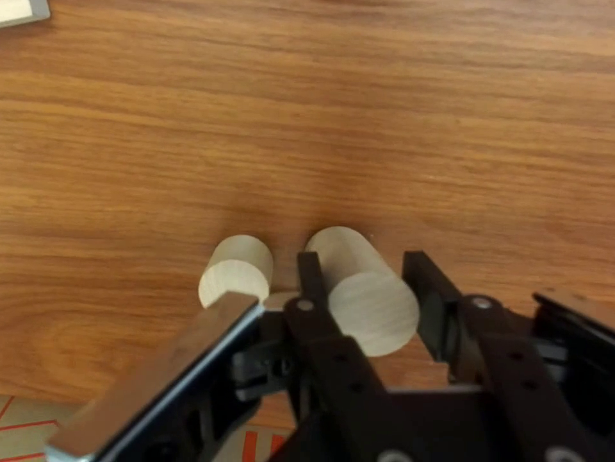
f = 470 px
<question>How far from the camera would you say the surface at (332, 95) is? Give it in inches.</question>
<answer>8 inches</answer>
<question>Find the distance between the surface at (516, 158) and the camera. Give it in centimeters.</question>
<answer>21 centimeters</answer>
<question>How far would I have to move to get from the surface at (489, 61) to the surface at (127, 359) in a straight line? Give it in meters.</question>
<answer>0.22 meters</answer>
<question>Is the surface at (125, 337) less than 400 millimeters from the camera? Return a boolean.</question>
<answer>true</answer>
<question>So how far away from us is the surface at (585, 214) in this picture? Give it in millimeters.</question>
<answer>214 millimeters</answer>
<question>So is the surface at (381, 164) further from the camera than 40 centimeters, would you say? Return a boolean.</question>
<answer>false</answer>
